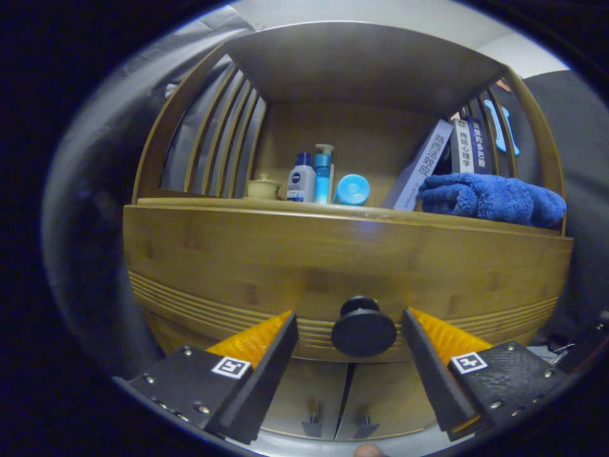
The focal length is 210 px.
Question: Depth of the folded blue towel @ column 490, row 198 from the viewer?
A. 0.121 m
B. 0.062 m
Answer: A.

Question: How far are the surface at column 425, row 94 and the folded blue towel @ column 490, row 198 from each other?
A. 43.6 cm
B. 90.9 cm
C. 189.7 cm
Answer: A.

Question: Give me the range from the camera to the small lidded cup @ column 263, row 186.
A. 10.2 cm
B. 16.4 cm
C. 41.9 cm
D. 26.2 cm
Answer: C.

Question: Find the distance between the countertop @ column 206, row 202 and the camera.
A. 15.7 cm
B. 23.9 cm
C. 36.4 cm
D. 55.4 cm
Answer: A.

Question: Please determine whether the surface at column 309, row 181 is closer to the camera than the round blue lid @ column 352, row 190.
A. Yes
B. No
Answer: B.

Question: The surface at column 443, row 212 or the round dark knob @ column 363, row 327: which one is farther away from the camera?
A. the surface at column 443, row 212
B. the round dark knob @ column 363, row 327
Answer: A.

